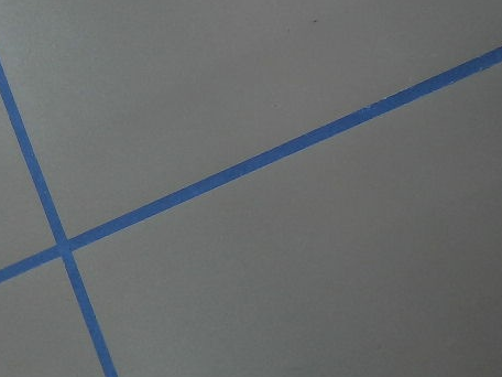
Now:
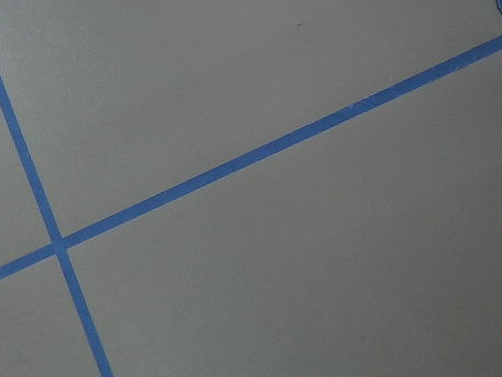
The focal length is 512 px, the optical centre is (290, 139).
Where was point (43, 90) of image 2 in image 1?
[48, 87]
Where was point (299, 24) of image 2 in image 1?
[316, 21]
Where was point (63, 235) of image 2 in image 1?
[68, 237]
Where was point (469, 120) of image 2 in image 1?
[493, 124]
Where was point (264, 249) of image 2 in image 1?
[277, 255]
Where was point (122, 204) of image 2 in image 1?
[130, 206]
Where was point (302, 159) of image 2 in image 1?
[317, 161]
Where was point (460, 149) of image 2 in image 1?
[483, 153]
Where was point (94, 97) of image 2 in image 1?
[100, 94]
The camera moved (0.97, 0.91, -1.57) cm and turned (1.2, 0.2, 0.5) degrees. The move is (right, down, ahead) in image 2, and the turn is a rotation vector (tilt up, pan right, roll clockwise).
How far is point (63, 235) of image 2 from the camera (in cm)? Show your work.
Match in image 1: (68, 237)
Lens distortion: small
Corrected for the turn = (68, 237) rotated by (-1.2, -0.2, -0.5) degrees = (66, 250)
Disparity in y = 250 − 235 = 15 px
Pixels from centre = 250 − 139 = 111 px
Depth = (focal length × move down − pixels from centre × move ahead) ÷ disparity = (512 × 0.91 − 111 × (-1.57)) ÷ 15 = (465.92 − (-174.27)) ÷ 15 = 640.19 ÷ 15 = 42.7 cm
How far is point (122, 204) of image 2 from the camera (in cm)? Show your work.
Match in image 1: (130, 206)
Lens distortion: small
Corrected for the turn = (130, 206) rotated by (-1.2, -0.2, -0.5) degrees = (128, 218)
Disparity in y = 218 − 204 = 14 px
Pixels from centre = 218 − 139 = 79 px
Depth = (focal length × move down − pixels from centre × move ahead) ÷ disparity = (512 × 0.91 − 79 × (-1.57)) ÷ 14 = (465.92 − (-124.03)) ÷ 14 = 589.95 ÷ 14 = 42.1 cm
